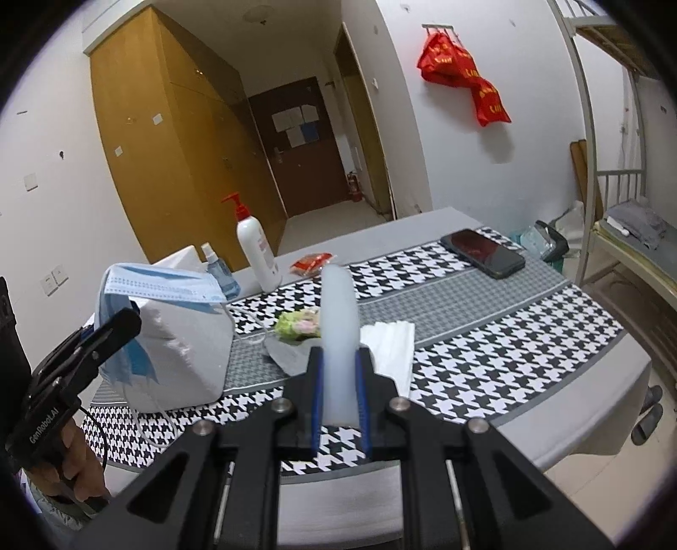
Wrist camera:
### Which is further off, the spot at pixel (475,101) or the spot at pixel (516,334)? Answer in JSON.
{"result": "spot at pixel (475,101)"}

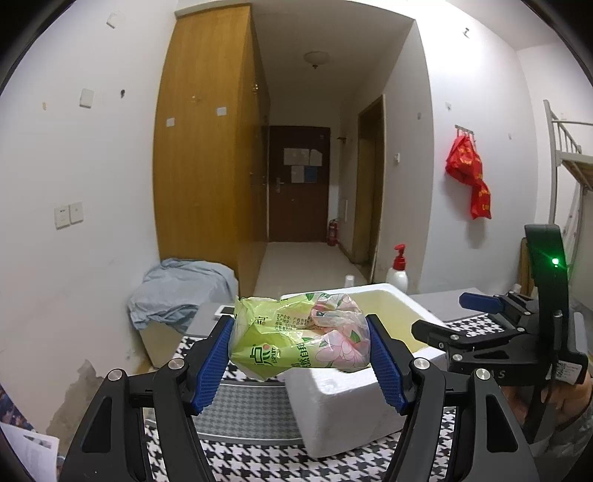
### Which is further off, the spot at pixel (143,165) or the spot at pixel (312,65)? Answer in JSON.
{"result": "spot at pixel (312,65)"}

